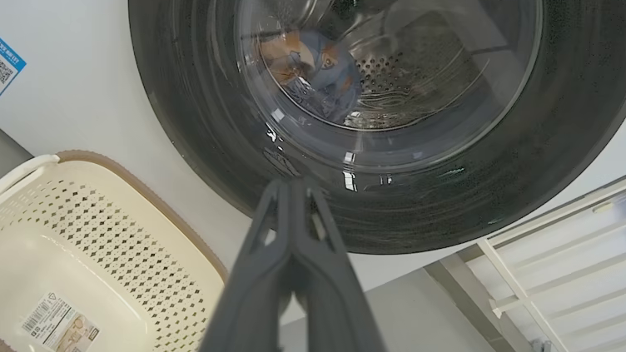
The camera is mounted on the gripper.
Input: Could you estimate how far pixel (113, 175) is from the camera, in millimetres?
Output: 463 millimetres.
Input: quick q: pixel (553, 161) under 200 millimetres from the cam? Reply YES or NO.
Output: NO.
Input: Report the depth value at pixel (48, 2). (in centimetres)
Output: 38.1 centimetres.
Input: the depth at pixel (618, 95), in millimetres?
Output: 347 millimetres.
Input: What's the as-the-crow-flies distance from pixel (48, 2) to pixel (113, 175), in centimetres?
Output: 19.8 centimetres.
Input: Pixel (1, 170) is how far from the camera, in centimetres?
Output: 48.5 centimetres.
